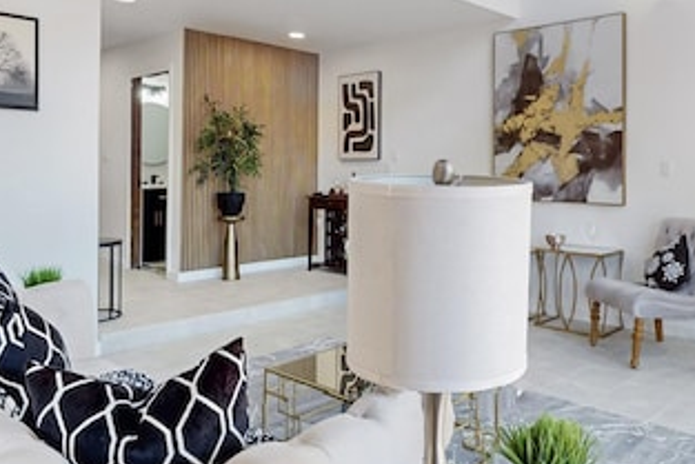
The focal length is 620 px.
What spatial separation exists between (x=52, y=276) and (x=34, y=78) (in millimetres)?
1167

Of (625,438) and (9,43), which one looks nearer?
(625,438)

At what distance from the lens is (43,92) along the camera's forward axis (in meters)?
3.88

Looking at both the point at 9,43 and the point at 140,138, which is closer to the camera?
the point at 9,43

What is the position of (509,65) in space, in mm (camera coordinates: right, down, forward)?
(1382, -1416, 5037)

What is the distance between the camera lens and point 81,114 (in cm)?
402

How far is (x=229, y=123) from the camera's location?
6137 millimetres

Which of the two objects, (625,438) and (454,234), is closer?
(454,234)

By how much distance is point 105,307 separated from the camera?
16.8ft

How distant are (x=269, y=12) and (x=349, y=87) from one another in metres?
1.59

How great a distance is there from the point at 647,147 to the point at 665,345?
1.39m

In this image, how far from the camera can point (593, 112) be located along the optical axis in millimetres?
4513

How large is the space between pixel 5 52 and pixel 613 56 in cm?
396

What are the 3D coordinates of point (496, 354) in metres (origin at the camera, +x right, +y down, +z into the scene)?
(0.21, 0.16, 0.85)

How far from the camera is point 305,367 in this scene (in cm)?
283

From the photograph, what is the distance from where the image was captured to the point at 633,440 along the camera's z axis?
2.75 m

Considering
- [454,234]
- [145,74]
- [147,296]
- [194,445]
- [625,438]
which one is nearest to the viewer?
[454,234]

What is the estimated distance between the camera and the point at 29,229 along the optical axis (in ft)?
12.9

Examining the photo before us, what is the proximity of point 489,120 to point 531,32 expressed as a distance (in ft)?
2.75

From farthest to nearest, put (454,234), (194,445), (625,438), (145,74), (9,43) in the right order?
1. (145,74)
2. (9,43)
3. (625,438)
4. (194,445)
5. (454,234)

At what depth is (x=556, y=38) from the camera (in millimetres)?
4670

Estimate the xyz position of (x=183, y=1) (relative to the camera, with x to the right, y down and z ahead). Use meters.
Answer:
(-1.26, -1.82, 4.88)

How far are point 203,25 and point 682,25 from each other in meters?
4.06
